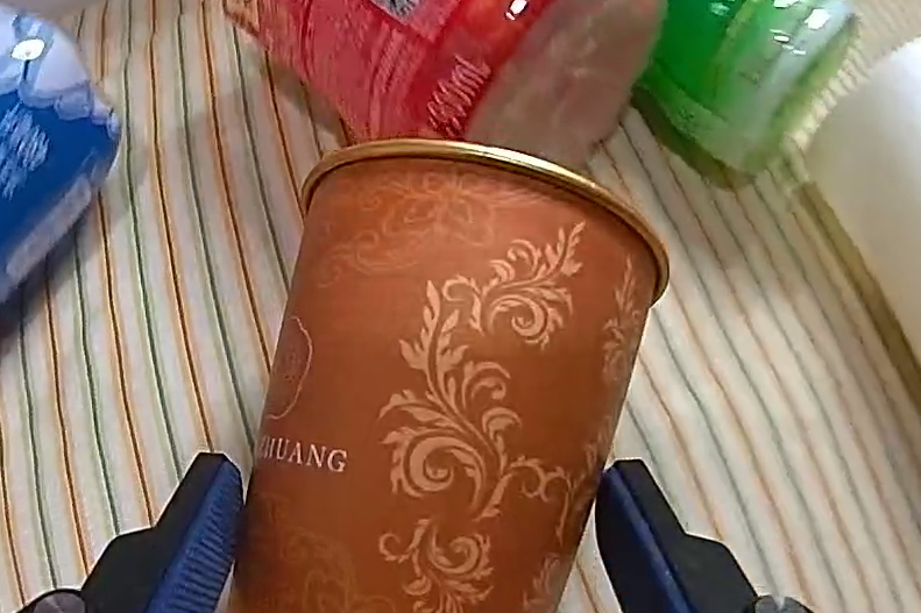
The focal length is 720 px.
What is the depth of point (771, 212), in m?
0.211
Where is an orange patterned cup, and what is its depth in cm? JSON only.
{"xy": [469, 297], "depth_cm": 10.3}
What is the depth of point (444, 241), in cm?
10.6
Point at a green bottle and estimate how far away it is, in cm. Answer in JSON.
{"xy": [755, 35], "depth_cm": 16.8}
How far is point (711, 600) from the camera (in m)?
0.079
